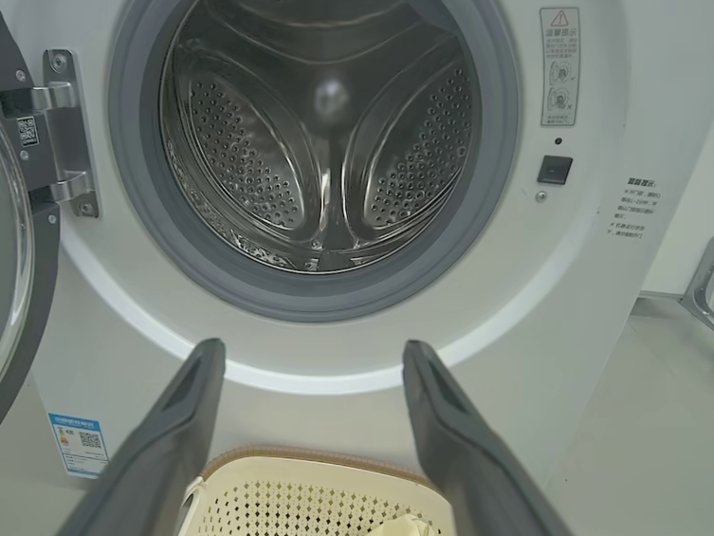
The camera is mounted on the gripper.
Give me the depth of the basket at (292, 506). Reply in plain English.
Looks like 0.527 m.
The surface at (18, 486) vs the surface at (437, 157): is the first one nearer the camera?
No
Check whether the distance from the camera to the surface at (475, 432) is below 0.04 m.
No
